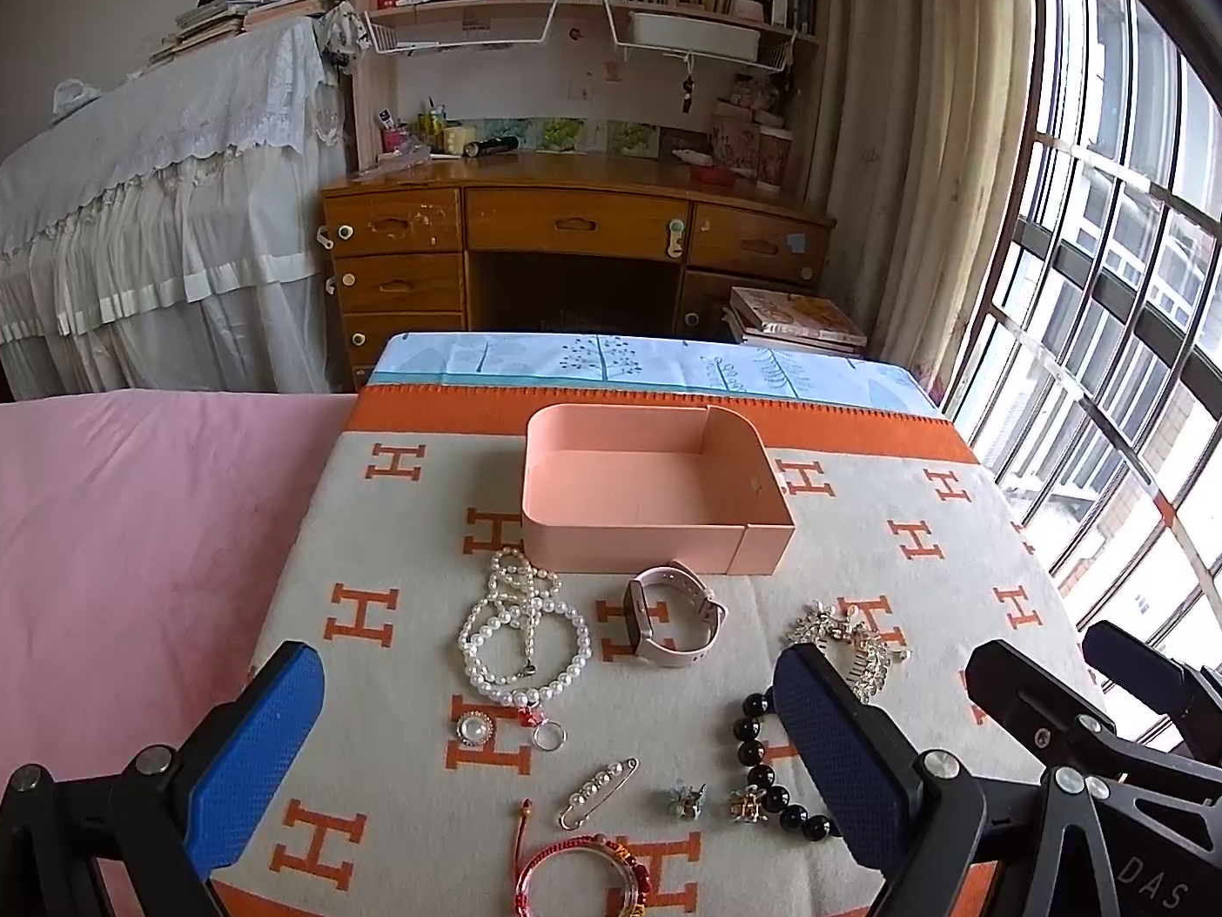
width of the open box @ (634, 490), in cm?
19.3 cm.
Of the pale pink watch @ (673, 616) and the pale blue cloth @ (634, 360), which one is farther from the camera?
The pale blue cloth.
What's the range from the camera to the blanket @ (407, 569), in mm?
354 mm.
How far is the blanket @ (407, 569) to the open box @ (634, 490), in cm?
17.8 cm.
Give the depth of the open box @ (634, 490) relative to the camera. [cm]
40.7 cm.
